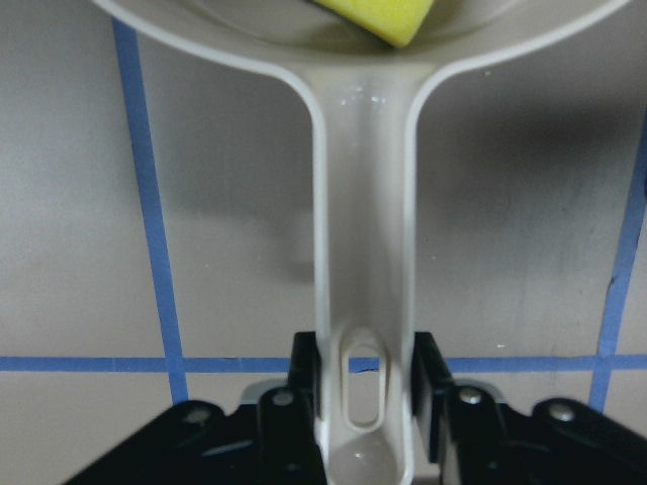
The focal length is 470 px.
Query: distance from camera to the point at (280, 190)? Roughly is fine.
Result: approx. 23cm
Query: distance from camera to the point at (540, 58)? Roughly is fine.
Result: approx. 21cm
Query: distance from camera to the point at (434, 73)? Roughly is fine.
Result: approx. 13cm
Query: distance from camera to the point at (465, 66)? Roughly is fine.
Result: approx. 13cm
